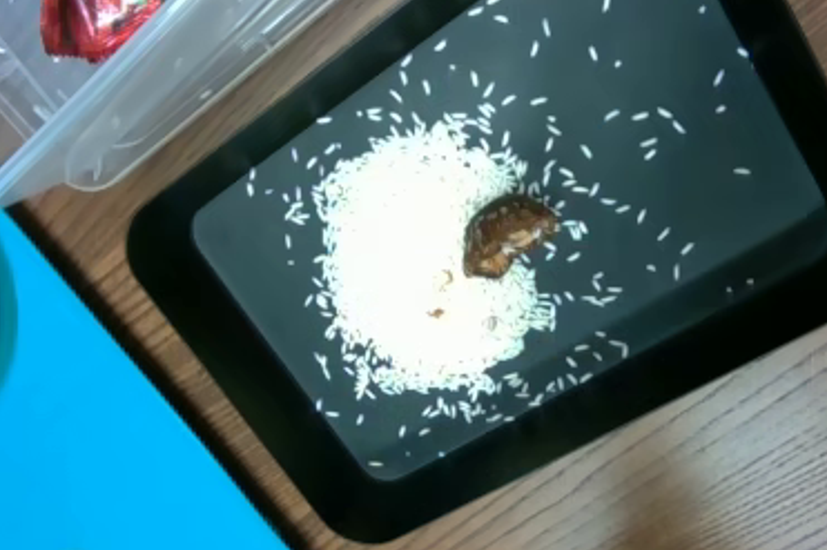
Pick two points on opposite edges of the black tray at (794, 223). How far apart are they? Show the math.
True size ≈ 28.2 cm
Opposite edges: (201, 360), (810, 54)
Size in the image = √((810 − 201)² + (360 − 54)²) = 682 px
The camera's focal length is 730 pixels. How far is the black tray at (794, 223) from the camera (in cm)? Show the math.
Depth = focal length × true size ÷ size in the image = 730 × 28.2 ÷ 682 = 30.2 cm
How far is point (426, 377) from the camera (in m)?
0.35
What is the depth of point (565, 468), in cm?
35.8
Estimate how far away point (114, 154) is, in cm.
32.9
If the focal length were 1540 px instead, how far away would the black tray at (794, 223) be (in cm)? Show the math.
Depth = focal length × true size ÷ size in the image = 1540 × 28.2 ÷ 682 = 63.7 cm
